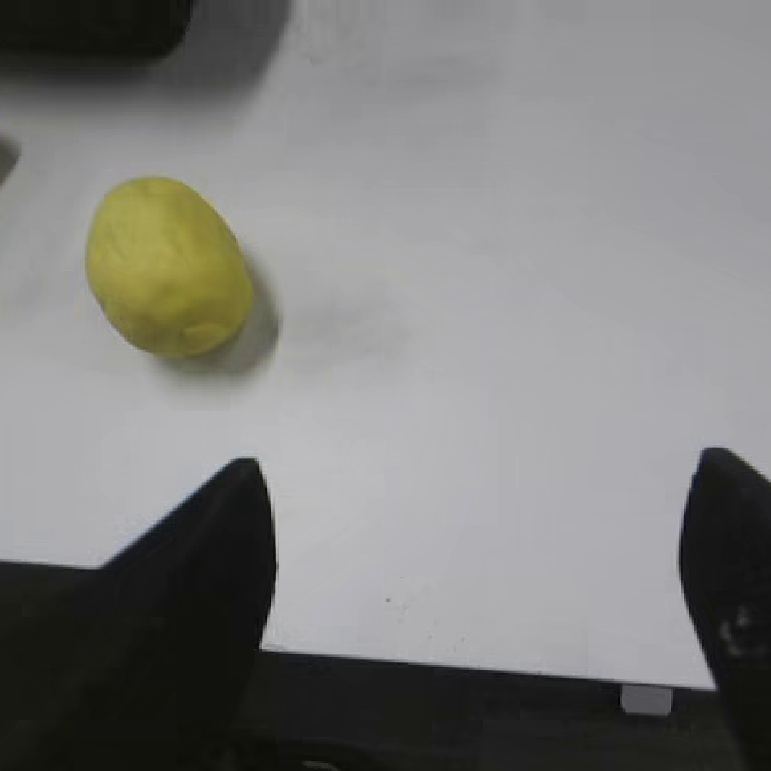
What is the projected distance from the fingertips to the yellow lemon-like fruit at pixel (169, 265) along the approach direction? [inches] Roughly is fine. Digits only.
8
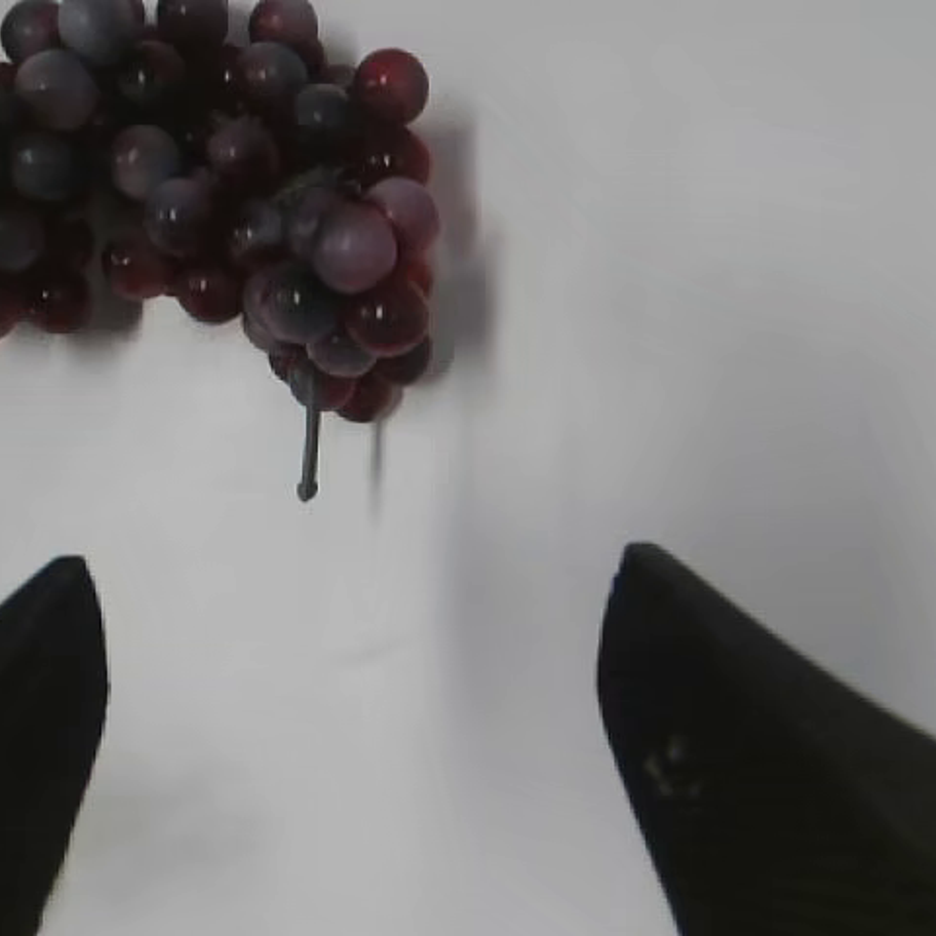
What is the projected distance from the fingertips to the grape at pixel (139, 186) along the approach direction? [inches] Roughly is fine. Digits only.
5
